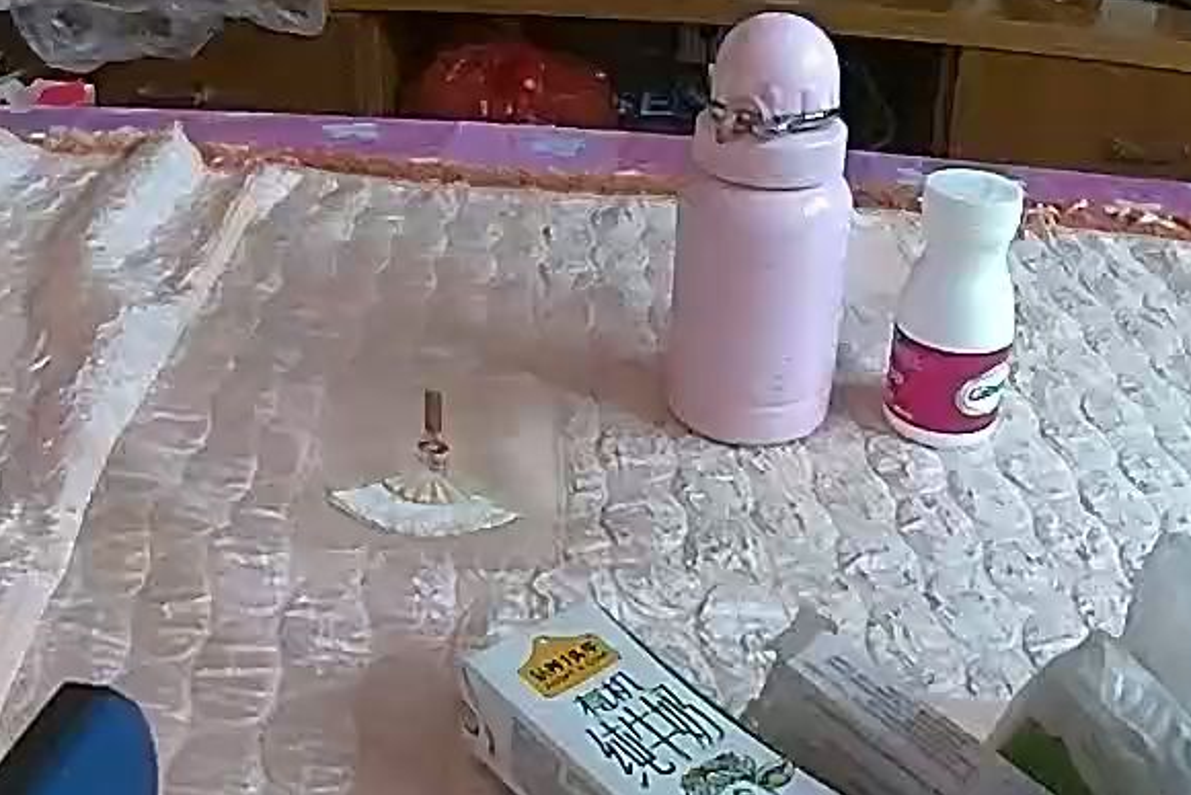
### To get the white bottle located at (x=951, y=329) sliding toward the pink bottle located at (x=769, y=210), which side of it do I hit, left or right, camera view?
right

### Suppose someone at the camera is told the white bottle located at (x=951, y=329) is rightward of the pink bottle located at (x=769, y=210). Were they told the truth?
yes

